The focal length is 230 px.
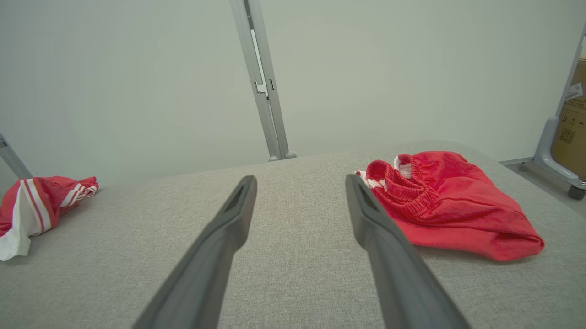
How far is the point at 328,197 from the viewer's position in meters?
0.326

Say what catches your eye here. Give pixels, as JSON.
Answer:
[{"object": "cardboard box", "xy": [570, 123]}]

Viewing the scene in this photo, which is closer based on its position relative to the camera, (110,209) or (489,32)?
(110,209)

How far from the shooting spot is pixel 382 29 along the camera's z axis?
0.583m

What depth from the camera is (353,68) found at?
2.067 ft

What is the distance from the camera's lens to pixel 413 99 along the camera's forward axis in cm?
67.7

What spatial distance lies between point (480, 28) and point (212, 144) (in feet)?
2.748

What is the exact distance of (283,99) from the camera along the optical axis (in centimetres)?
66.7

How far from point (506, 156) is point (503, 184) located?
67.7cm

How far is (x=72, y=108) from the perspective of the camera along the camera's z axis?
647 mm

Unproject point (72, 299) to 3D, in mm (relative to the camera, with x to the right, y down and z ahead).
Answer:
(-249, 156, 237)

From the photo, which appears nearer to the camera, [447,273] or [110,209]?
[447,273]

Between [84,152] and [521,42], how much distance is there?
1373mm

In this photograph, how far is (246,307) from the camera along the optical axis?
0.207 meters

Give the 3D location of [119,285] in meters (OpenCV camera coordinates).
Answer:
(-0.198, 0.140, 0.246)

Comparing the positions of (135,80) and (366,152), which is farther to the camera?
(135,80)

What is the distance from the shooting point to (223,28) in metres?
0.577

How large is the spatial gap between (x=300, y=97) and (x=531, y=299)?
1.988 ft
